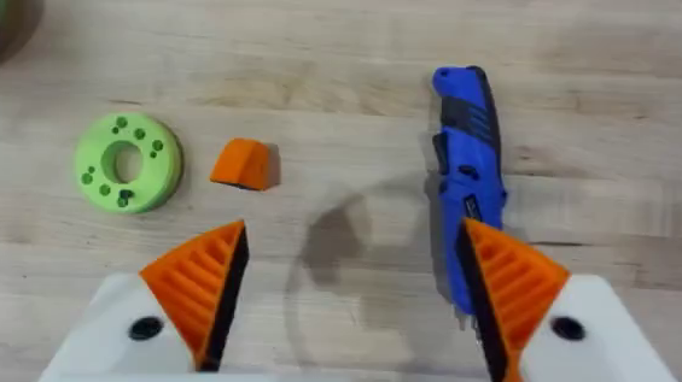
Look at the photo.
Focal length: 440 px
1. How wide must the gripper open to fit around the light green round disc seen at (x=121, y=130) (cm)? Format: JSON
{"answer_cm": 9.1}
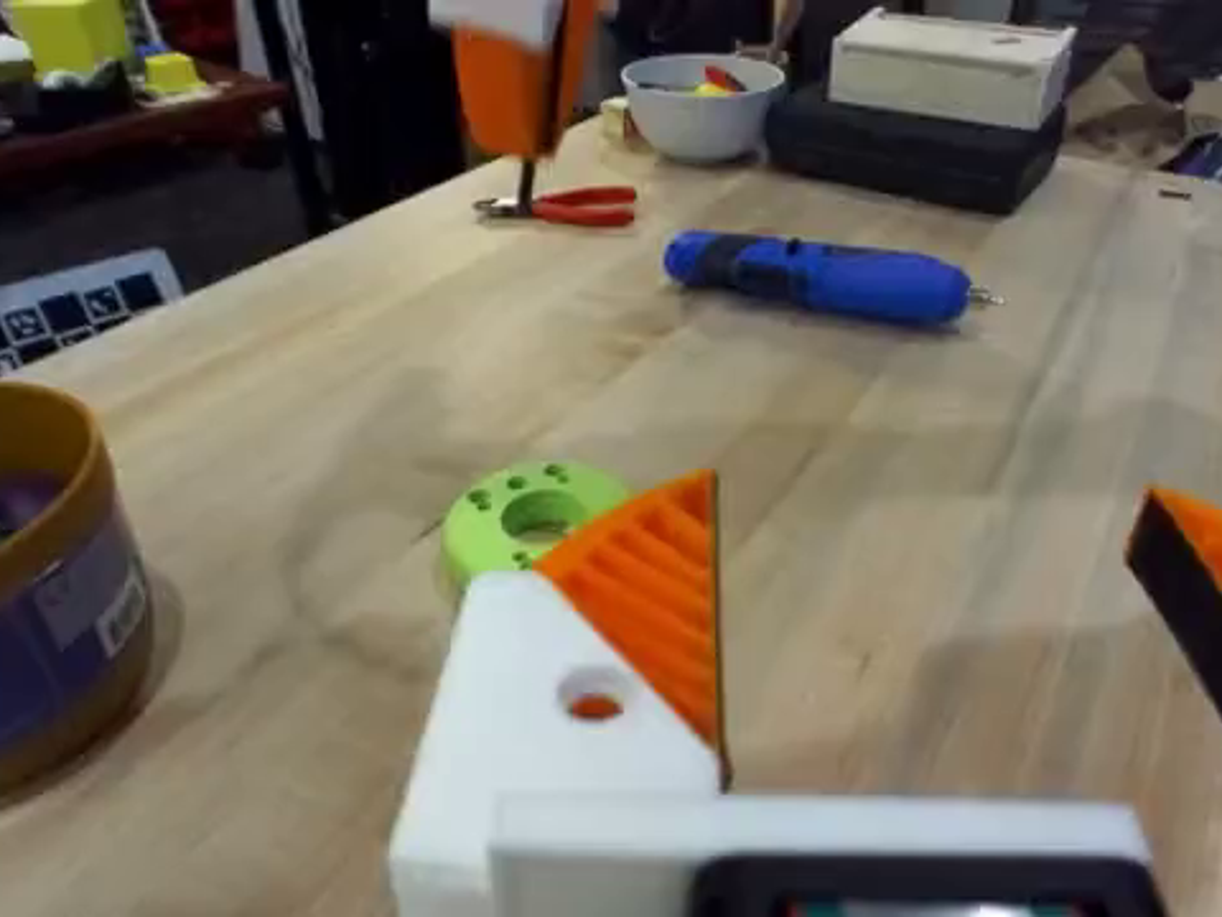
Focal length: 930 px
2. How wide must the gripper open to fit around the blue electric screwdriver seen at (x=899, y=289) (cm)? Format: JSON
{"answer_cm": 4.3}
